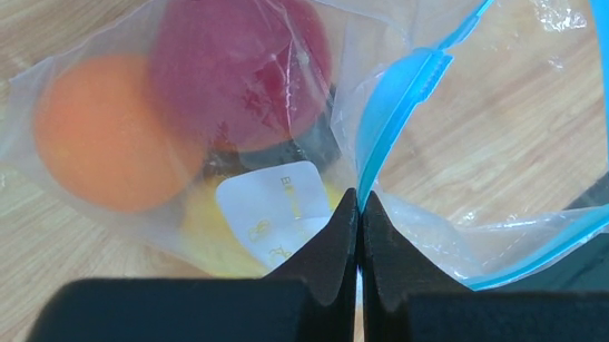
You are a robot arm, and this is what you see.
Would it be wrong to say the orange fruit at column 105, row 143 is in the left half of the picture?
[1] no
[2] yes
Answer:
1
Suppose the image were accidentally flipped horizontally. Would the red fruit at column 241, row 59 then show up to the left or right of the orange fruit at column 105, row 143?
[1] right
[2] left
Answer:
2
